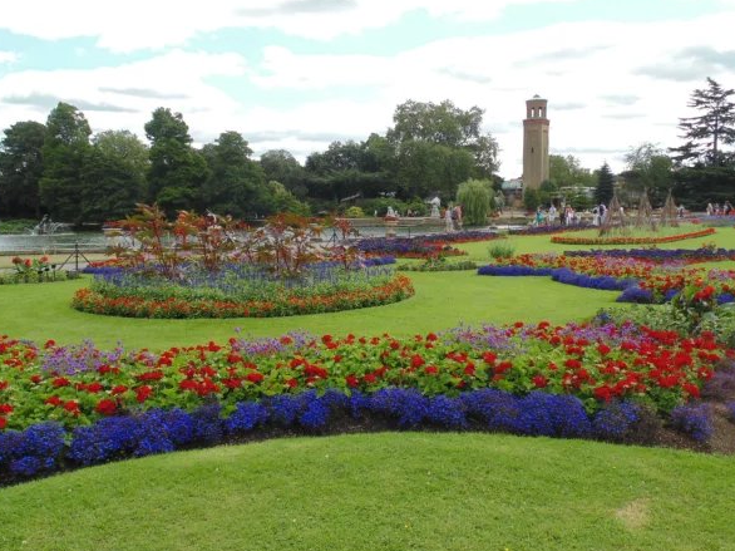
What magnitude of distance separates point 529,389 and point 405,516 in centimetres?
203

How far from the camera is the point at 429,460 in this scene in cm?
469

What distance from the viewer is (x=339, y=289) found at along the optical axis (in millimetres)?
11926

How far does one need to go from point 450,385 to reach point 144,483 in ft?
8.18

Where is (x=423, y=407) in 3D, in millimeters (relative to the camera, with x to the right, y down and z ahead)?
(418, 989, 5401)

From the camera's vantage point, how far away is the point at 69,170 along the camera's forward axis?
54.4m

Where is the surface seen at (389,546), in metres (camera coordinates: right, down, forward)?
(0.11, 1.37, 3.62)

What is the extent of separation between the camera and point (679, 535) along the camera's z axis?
12.4 ft

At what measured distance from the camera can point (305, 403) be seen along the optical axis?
17.7 ft

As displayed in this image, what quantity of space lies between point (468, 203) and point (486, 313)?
1248 inches

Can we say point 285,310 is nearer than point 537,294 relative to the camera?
Yes

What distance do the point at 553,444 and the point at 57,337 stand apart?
22.5ft

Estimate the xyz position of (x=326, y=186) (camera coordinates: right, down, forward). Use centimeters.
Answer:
(-356, -770, 6333)

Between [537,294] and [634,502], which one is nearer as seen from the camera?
[634,502]

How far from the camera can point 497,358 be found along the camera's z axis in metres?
6.06

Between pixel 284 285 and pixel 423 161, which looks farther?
pixel 423 161

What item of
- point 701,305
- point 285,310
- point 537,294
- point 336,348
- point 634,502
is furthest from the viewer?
point 537,294

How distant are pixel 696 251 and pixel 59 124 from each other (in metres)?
59.6

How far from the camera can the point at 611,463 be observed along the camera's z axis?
4.67 m

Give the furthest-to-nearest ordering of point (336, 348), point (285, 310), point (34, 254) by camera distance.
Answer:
point (34, 254), point (285, 310), point (336, 348)

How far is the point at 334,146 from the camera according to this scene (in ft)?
230

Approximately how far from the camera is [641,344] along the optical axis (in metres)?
6.56

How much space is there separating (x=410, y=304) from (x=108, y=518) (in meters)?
8.26
